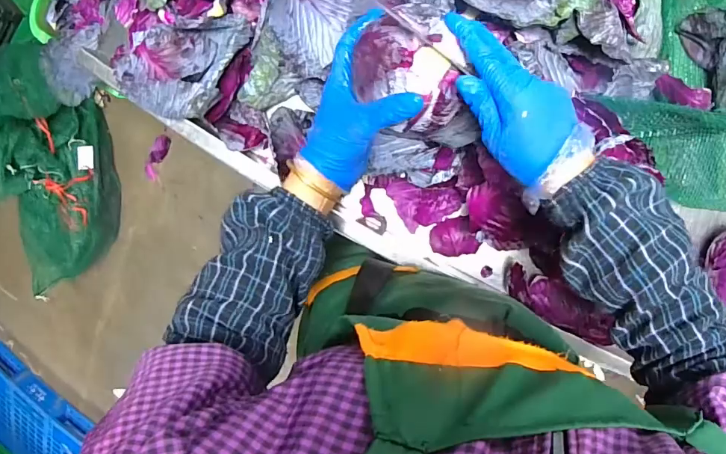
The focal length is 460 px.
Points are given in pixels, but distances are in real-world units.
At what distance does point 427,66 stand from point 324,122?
0.11 metres

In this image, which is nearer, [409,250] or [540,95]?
[540,95]

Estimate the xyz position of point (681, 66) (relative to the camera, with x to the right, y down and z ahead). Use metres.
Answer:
(0.423, -0.202, 0.474)

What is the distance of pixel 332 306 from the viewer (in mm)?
469

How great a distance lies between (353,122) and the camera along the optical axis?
37.2 cm

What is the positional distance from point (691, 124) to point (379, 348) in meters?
0.44

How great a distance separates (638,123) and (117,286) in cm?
160.8

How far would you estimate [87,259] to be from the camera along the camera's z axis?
49.33 inches

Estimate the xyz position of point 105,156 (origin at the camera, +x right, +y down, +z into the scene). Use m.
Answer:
(-0.823, -0.193, 1.282)

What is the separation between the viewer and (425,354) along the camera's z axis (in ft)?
0.84

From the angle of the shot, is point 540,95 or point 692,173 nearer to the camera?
point 540,95

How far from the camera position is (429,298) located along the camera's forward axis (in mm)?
408

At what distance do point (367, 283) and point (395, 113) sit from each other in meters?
0.19

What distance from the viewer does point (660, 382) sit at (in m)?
0.29

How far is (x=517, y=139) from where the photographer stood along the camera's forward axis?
12.52 inches

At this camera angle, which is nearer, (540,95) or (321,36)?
(540,95)

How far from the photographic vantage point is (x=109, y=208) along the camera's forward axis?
4.358 ft

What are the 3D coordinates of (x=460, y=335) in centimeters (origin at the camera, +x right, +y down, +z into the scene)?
(5.9, 6.8, 27.3)

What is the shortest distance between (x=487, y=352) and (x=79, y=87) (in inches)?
31.05

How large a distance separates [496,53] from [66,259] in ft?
4.46

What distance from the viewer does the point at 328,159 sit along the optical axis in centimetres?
39.4
